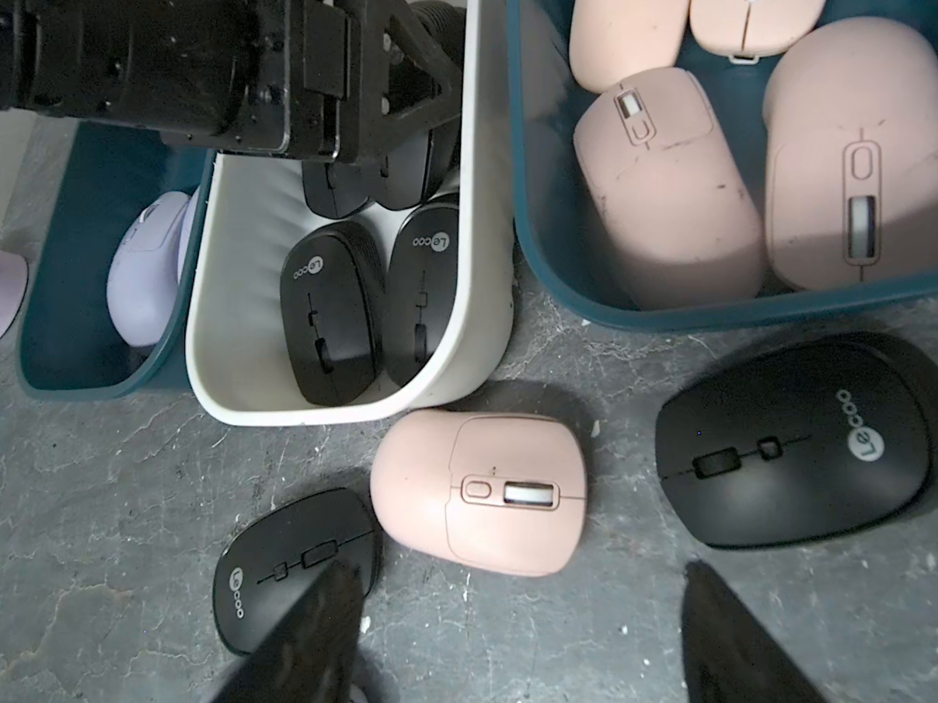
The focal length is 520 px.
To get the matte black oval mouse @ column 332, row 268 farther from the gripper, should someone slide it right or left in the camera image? left
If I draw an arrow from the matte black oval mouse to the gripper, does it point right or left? right
